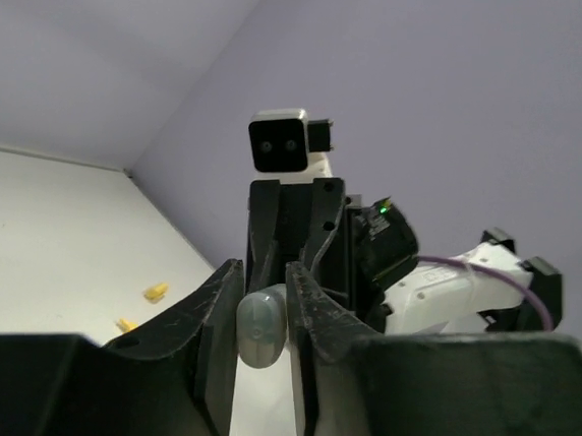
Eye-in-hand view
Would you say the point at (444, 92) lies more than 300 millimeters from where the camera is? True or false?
true
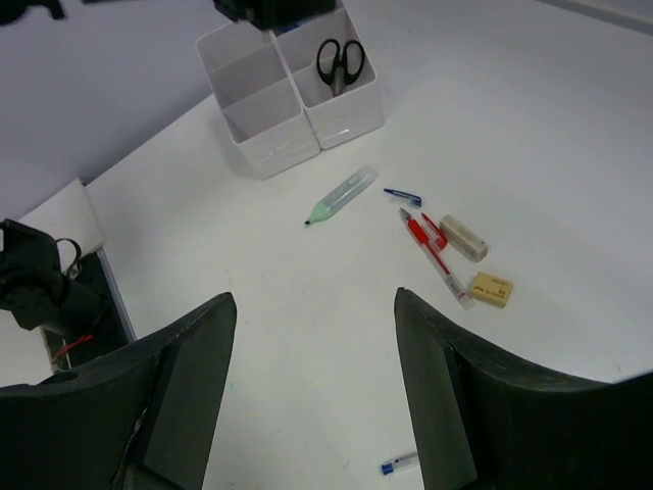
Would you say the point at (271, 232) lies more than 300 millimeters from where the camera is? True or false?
true
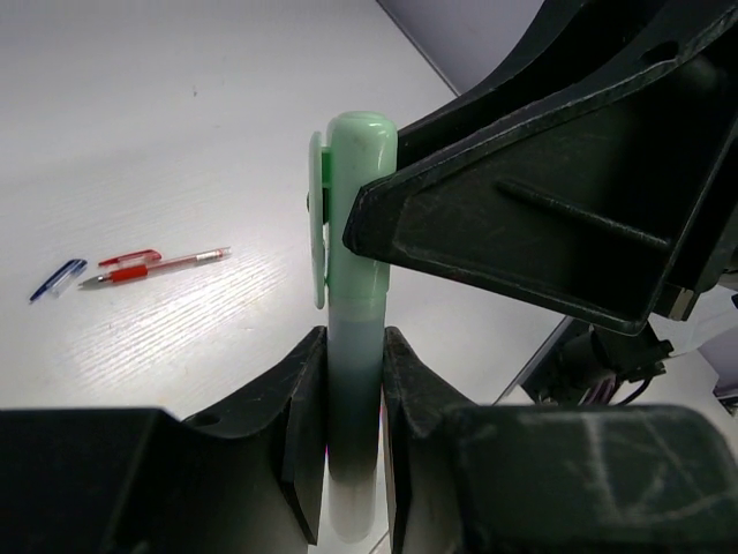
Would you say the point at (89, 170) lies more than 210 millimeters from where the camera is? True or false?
true
